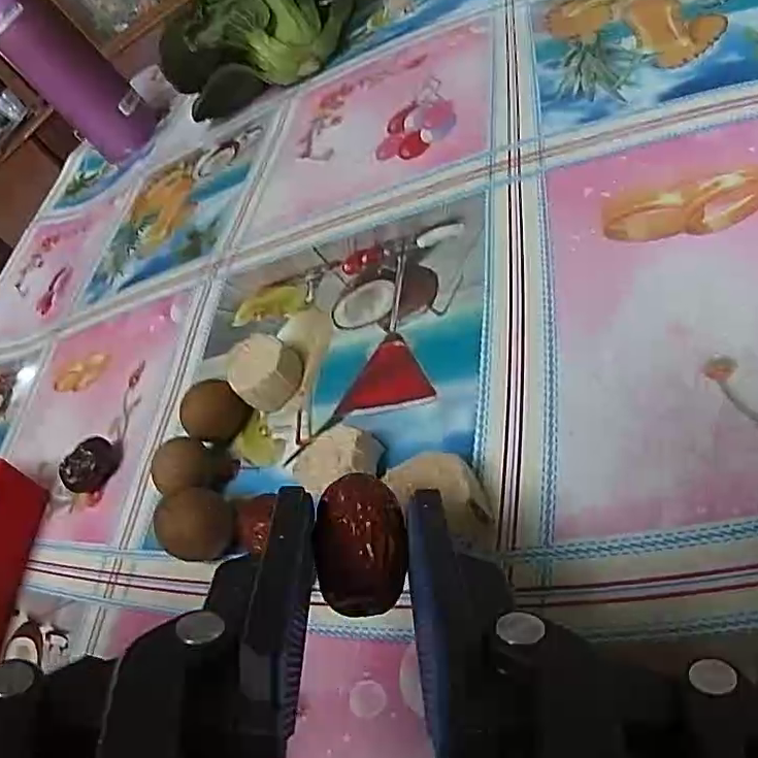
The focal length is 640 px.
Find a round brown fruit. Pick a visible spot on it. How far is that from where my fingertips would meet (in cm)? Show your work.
Where the fingertips would meet: pixel (364, 516), depth ≈ 12.9 cm
Round brown fruit: pixel (357, 521), depth ≈ 11.4 cm
Forward = object depth - fingertip depth = 11.4 - 12.9 = -1.5 cm
Right of the fingertips ≈ -0.1 cm
Down from the fingertips ≈ -0.3 cm
Straight-line distance = sqrt(forward^2 + right^2 + down^2) = sqrt((-1.5)^2 + (-0.1)^2 + (-0.3)^2) = 1.5 cm
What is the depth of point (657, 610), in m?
0.112
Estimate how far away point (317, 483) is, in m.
0.163
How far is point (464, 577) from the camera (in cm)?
9.1
